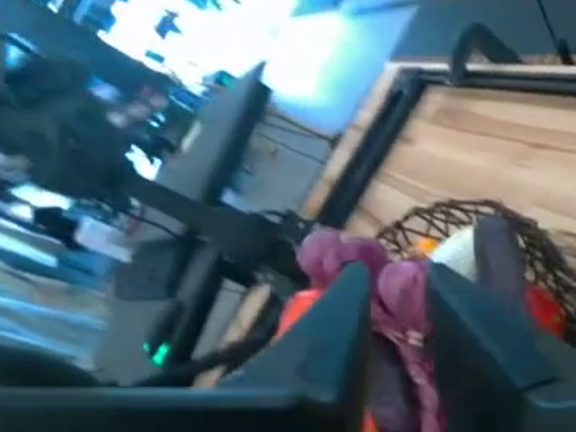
**quick q: point (x=90, y=109) farther from cam than point (x=180, y=331)? True or false?**
false

**Farther one, point (x=344, y=369) or point (x=448, y=360)?**
point (x=448, y=360)

**Is point (x=166, y=30) out past 1000 cm from the camera? True or false?**
false

**how far away is point (x=163, y=306) from the camera in this shot
(in centimetres) Digits only.**
115

